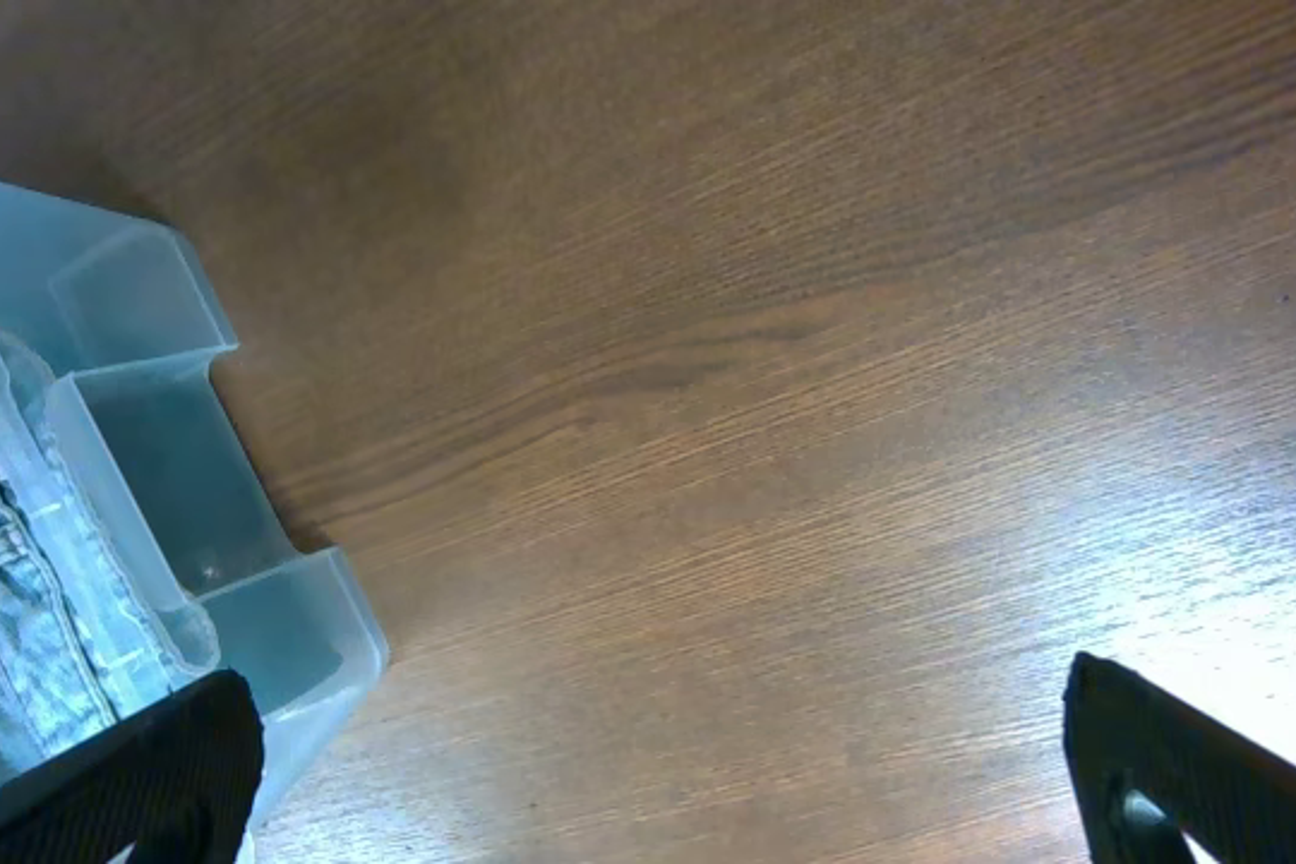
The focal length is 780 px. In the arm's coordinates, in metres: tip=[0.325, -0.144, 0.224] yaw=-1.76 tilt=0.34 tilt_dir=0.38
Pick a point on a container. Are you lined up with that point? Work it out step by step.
Container: at (8, 260)
Going straight down, the gripper lands at: (738, 434)
Error right in the picture ~ -0.289 m
Error up in the picture ~ 0.070 m
Picture right, in the arm's axes = (cos(yaw), sin(yaw)) = (cos(-1.76), sin(-1.76)) = (-0.188, -0.982)
Picture up, in the arm's axes = (-sin(yaw), cos(yaw)) = (0.982, -0.188)
Move = error right * picture right + error up * picture up = -0.289 * (-0.188, -0.982) + 0.070 * (0.982, -0.188) = (0.123, 0.271) m
New position = tip + move = (0.325, -0.144) + (0.123, 0.271) = (0.448, 0.127) m
Length of the move = sqrt(0.123**2 + 0.271**2) = 0.298 m
Lined up (within 0.02 m)? 0.298 >= 0.02, so no
